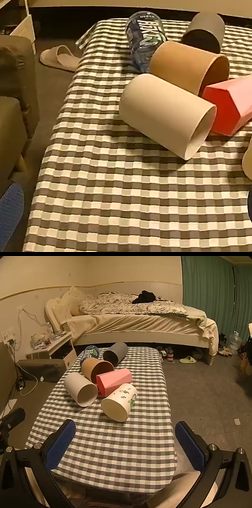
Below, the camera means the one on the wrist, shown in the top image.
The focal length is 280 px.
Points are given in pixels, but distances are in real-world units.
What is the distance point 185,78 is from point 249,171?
0.137m

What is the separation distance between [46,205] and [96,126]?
0.127 meters

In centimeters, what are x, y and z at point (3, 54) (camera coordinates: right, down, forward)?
(-32.7, -18.5, 66.0)

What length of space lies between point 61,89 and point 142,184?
3.243ft

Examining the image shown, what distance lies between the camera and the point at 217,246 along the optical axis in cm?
24.4

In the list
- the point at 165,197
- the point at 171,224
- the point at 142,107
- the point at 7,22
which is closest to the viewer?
the point at 171,224

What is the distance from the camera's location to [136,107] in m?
0.314

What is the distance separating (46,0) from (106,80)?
1091mm

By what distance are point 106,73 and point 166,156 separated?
0.596 feet

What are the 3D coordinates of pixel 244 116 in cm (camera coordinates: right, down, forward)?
(14.2, -0.9, 31.0)

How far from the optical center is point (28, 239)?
24.8 cm

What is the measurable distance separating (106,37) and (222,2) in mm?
949

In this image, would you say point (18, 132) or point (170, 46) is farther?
point (18, 132)

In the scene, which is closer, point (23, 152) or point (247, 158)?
point (247, 158)

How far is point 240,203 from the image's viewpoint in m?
0.277

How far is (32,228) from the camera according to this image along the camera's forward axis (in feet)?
0.838

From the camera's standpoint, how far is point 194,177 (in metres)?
0.303

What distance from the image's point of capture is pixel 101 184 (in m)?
0.296

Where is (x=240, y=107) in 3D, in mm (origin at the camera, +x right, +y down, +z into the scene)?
(135, -21, 304)

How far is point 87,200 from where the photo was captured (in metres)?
0.282

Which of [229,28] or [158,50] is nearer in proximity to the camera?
[158,50]

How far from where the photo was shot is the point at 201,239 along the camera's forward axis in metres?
0.250

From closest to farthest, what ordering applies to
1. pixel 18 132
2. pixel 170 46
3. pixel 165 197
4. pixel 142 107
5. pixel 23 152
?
pixel 165 197 < pixel 142 107 < pixel 170 46 < pixel 18 132 < pixel 23 152
